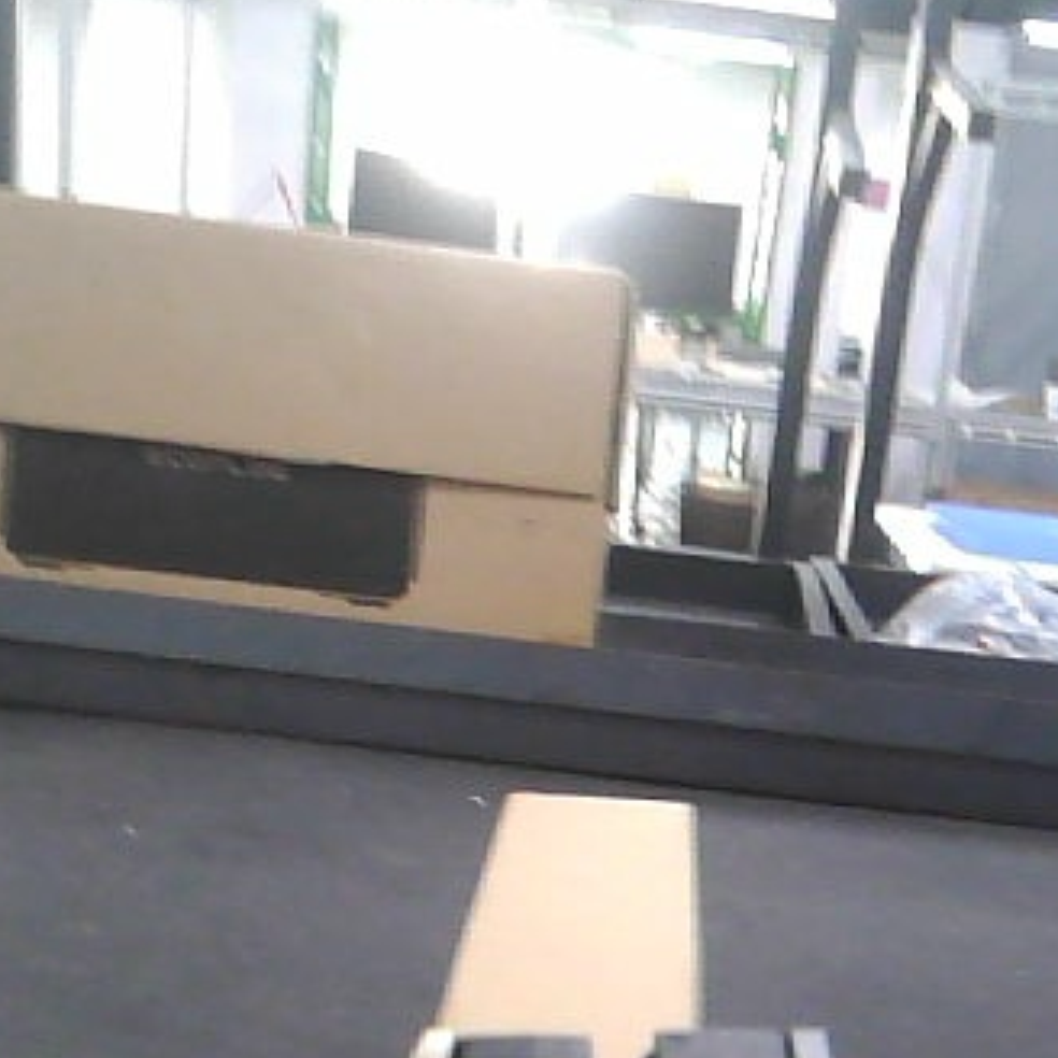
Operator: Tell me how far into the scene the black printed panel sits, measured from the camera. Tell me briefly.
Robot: The camera is 37.7 inches from the black printed panel.
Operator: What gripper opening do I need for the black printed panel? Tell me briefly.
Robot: roughly 2.9 inches
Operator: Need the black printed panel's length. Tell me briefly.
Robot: Best guess, 9.7 inches.
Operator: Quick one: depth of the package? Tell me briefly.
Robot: Estimated at 15.1 inches.
